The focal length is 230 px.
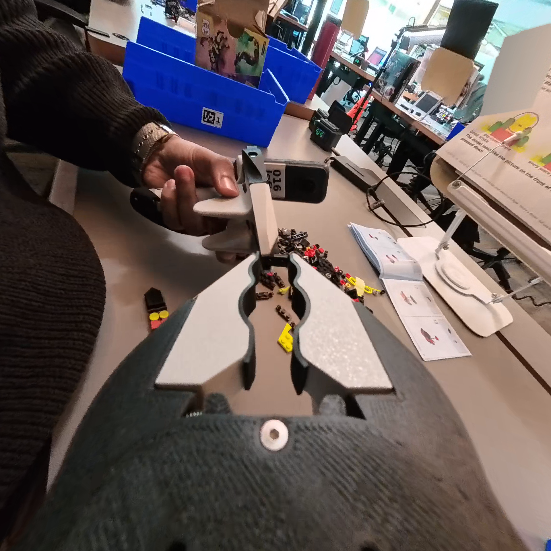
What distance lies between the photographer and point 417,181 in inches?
67.45

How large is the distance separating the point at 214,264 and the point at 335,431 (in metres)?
0.253

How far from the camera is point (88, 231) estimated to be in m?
0.250

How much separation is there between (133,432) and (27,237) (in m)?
0.212

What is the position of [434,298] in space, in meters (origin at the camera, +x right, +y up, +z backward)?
(0.277, -0.041, -0.404)

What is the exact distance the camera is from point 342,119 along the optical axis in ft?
2.135

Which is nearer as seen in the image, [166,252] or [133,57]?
[166,252]

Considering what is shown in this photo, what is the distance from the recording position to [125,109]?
22.2cm

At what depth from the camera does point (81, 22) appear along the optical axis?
0.612 meters

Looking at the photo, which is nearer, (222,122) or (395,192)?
(222,122)

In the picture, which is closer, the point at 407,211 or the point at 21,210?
the point at 21,210

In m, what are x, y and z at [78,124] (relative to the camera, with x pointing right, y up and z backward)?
(-0.190, 0.145, -0.223)

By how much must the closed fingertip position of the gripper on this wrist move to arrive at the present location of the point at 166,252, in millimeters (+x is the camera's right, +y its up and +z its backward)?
(-127, 12, -116)

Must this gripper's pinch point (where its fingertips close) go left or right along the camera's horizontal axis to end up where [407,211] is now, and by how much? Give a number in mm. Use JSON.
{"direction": "right", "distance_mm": 349}

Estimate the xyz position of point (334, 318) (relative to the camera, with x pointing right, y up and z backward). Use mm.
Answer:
(22, -16, -85)

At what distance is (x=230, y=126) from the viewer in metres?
0.484

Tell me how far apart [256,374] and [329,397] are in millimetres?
175

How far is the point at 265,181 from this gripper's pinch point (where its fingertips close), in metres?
0.064

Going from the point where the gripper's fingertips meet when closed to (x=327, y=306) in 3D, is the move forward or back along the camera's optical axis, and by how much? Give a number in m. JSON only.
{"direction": "back", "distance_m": 0.061}

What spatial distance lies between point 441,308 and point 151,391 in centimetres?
45.8

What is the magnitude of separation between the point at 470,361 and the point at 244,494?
0.421 meters

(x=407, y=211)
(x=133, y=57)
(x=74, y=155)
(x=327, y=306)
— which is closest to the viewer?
(x=327, y=306)

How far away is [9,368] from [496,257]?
2727 mm

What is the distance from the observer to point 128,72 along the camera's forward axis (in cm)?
37.7

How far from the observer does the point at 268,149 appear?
1.778 feet

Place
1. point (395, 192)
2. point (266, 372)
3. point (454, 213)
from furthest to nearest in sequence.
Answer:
point (454, 213) > point (395, 192) > point (266, 372)

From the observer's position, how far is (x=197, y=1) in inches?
16.46
